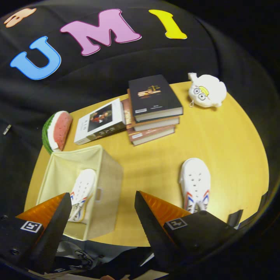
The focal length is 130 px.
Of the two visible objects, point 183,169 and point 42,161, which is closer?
point 183,169

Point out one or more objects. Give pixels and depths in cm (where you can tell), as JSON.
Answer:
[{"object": "white plush toy", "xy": [206, 91]}, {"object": "white book", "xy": [99, 121], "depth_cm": 53.0}, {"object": "beige fabric storage box", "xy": [107, 183], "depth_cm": 29.3}, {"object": "watermelon-slice toy", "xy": [56, 131], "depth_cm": 54.2}, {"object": "wooden table", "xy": [162, 167], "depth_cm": 40.8}]

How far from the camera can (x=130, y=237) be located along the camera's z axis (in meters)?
0.277

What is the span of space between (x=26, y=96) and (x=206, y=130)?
1.132 metres

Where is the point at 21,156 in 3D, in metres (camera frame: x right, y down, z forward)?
(-1.031, 0.165, 0.756)

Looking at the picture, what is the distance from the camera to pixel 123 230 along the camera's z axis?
0.299 meters

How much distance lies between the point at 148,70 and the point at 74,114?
610 millimetres

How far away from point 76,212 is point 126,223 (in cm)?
16.3

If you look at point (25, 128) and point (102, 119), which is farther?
point (25, 128)

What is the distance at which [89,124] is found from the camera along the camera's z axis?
0.559 meters

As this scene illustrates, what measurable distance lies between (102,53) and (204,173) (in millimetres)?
808

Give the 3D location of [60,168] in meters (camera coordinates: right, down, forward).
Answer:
(-0.250, 0.105, 0.340)

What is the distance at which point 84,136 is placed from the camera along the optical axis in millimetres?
520

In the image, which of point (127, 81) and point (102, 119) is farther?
point (127, 81)

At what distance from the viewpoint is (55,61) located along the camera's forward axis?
0.510m

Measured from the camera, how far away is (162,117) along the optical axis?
0.421 metres

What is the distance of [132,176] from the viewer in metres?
0.413

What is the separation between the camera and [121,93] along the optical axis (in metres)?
0.823
